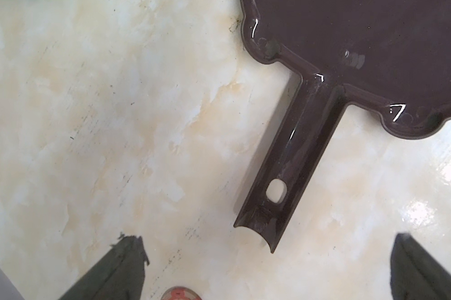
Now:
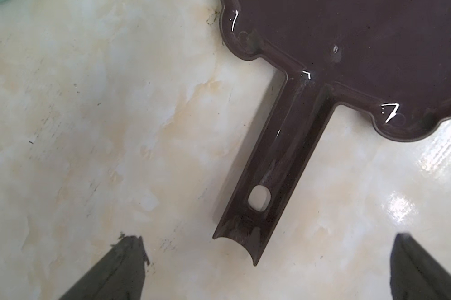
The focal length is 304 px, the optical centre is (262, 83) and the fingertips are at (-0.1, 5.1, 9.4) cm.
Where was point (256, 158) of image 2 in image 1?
[274, 154]
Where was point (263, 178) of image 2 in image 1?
[280, 172]
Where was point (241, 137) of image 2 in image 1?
[259, 134]
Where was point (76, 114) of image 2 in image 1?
[112, 112]
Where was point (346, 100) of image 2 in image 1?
[356, 101]
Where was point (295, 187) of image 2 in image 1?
[308, 181]
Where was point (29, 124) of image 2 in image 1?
[70, 121]
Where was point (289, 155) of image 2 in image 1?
[303, 151]
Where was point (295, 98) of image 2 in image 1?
[310, 99]
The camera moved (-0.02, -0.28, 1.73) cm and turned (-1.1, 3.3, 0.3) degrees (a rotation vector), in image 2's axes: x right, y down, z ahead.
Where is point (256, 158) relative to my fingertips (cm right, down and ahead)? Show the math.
Same point in image 1: (274, 154)
Lens distortion: small, but non-square pixels can throw off triangulation
Estimated depth ~ 17.8 cm
Right of the camera ~ -0.3 cm
Down from the camera ~ 4.1 cm
From the fingertips = (right, down, depth) - fingertips = (-0.3, 4.1, 17.8) - (-0.1, 5.1, 9.4) = (-0.2, -1.0, 8.4) cm
Would closing now pinch that exact spot? no
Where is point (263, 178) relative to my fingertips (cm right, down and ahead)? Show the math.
Same point in image 1: (280, 172)
Lens distortion: small
Corrected for the turn = (280, 172) rotated by (1.1, -3.3, -0.3) degrees = (263, 165)
Shift in y = 165 - 178 = -13 px
Pixels from centre = 165 - 83 = 82 px
Depth = (focal length * move down - pixels from centre * move ahead) / shift = (304 * (-0.28) - 82 * 1.73) / (-13) = (-85.12 - 141.86) / (-13) = -226.98 / (-13) = 17.5 cm
Right of the camera ~ 0.0 cm
Down from the camera ~ 5.1 cm
From the fingertips = (right, down, depth) - fingertips = (0.0, 5.1, 17.5) - (-0.1, 5.1, 9.4) = (0.1, 0.0, 8.1) cm
Would closing now pinch that exact spot? no
